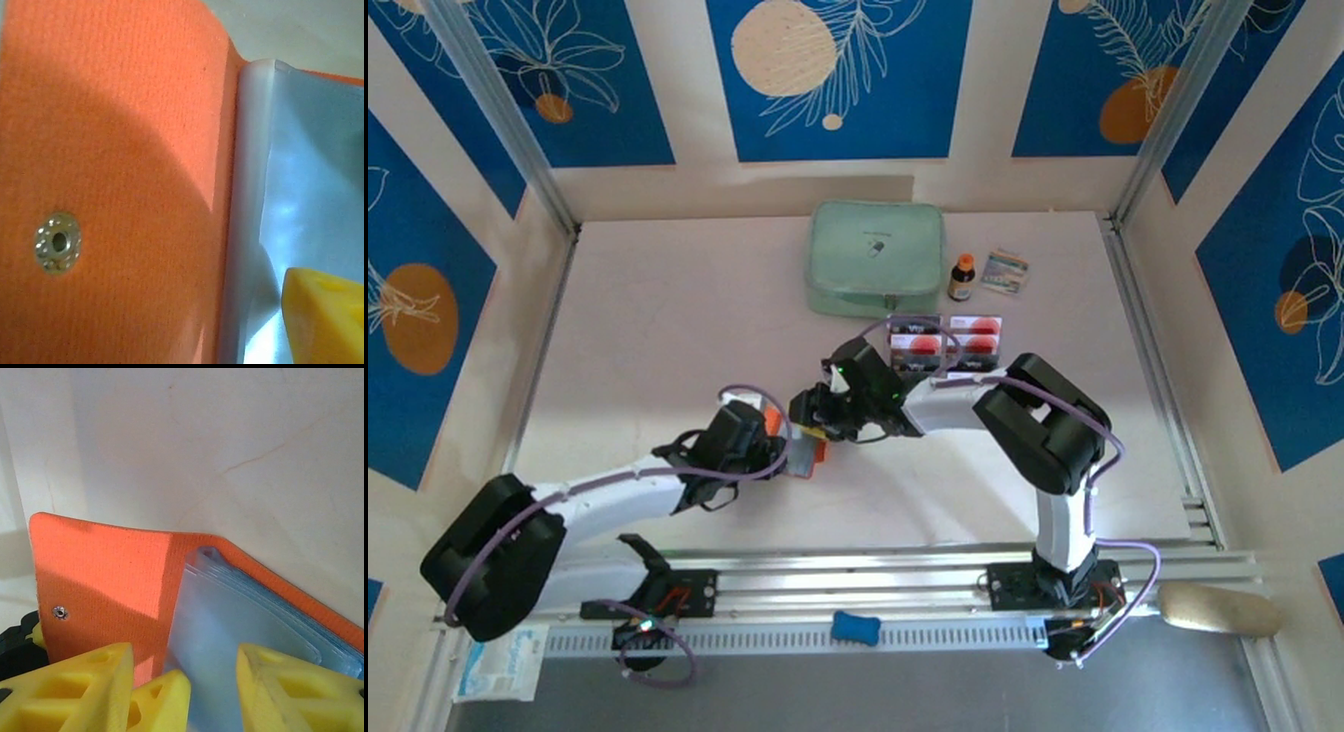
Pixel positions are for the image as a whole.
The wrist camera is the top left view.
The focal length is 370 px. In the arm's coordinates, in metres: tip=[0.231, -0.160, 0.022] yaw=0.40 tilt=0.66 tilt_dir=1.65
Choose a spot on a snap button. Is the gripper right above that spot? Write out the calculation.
Snap button: at (56, 243)
Where the gripper would land: (184, 287)
Gap right in the picture ≈ -0.029 m
Gap up in the picture ≈ 0.014 m
Picture right, in the arm's axes = (cos(yaw), sin(yaw)) = (cos(0.40), sin(0.40)) = (0.921, 0.389)
Picture up, in the arm's axes = (-sin(yaw), cos(yaw)) = (-0.389, 0.921)
Move = gap right * picture right + gap up * picture up = -0.029 * (0.921, 0.389) + 0.014 * (-0.389, 0.921) = (-0.032, 0.002) m
Target = tip + move = (0.231, -0.160) + (-0.032, 0.002) = (0.199, -0.158) m
Distance to move = sqrt((-0.032)^2 + 0.002^2) = 0.032 m
Lined up (within 0.02 m)? 0.032 >= 0.02, so no
